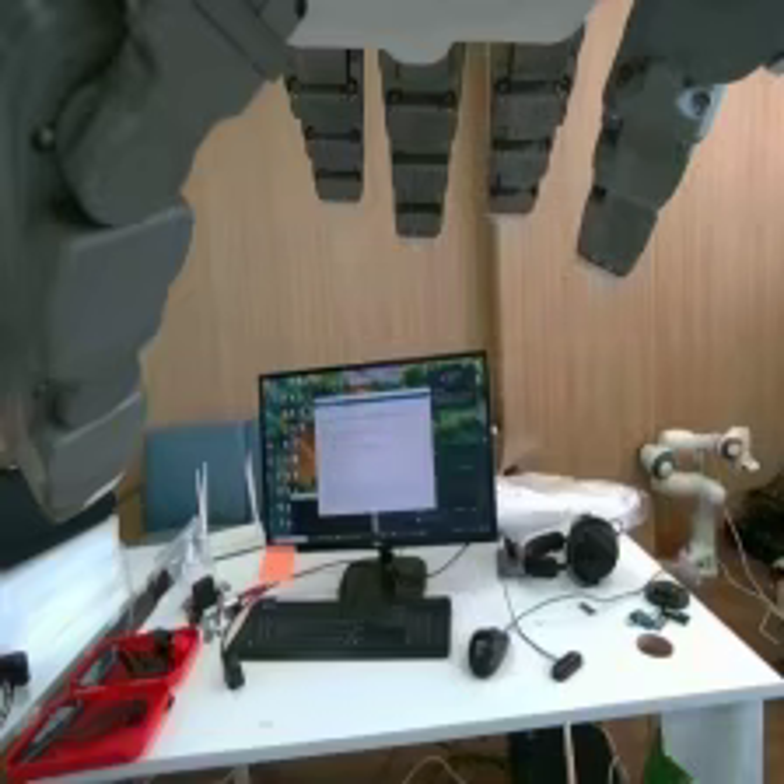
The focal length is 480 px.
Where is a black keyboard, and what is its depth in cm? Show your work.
Location: (421, 628)
Opposite edges: (239, 630), (449, 630)
Apparent size = 449 - 239 = 210 px
Physical size ≈ 43.8 cm
Depth = focal length * physical size / apparent size = 480 * 43.8 / 210 = 100.1 cm
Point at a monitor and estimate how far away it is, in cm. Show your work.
Location: (386, 456)
Opposite edges: (264, 460), (491, 448)
Apparent size = sqrt((491 - 264)^2 + (460 - 448)^2) = 227 px
Physical size ≈ 53.2 cm
Depth = focal length * physical size / apparent size = 480 * 53.2 / 227 = 112.5 cm
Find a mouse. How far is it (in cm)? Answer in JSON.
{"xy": [488, 649], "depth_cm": 84.0}
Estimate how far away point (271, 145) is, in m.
2.784
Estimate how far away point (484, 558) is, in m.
1.198
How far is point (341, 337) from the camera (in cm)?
287.0
